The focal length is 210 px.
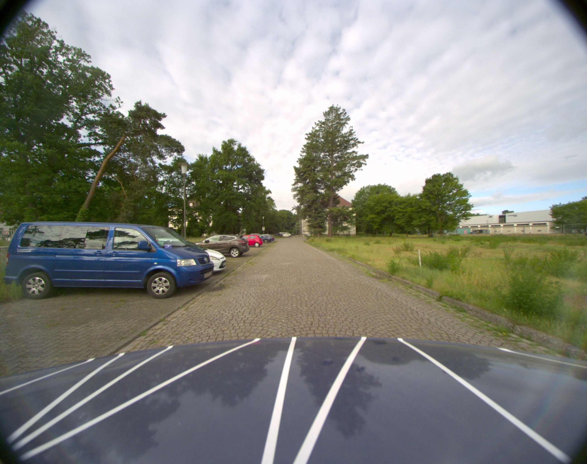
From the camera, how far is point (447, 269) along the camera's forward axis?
22.5 feet

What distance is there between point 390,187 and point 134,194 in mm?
65160

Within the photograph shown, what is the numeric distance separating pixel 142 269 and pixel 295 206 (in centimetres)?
4734

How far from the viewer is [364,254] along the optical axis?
45.8 feet

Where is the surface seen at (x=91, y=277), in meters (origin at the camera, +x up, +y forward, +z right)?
(-1.06, 5.05, -4.96)

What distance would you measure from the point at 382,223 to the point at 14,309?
5536 cm

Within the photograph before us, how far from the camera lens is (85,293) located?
5.07 meters

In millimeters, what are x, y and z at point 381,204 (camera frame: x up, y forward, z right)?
(7093, 48281, 20410)

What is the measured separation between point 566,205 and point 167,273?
13064 cm

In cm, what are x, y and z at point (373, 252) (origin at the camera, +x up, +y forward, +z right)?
(-137, 1590, 610)

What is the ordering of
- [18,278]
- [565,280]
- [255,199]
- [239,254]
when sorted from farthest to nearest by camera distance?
[255,199]
[239,254]
[565,280]
[18,278]

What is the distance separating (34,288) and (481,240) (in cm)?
3248

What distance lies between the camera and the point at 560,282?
5944mm

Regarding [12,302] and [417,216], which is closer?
[12,302]

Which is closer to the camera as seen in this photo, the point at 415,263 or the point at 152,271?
the point at 152,271

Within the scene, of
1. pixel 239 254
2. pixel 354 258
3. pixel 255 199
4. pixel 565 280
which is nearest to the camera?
pixel 565 280

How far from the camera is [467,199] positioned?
3222 centimetres

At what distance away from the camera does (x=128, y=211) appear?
27.6 metres

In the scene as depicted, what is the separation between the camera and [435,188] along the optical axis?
34183mm

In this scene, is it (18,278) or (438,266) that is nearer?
(18,278)

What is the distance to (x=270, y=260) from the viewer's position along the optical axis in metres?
12.9

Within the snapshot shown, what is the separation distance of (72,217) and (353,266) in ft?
124

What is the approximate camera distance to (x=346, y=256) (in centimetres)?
1329
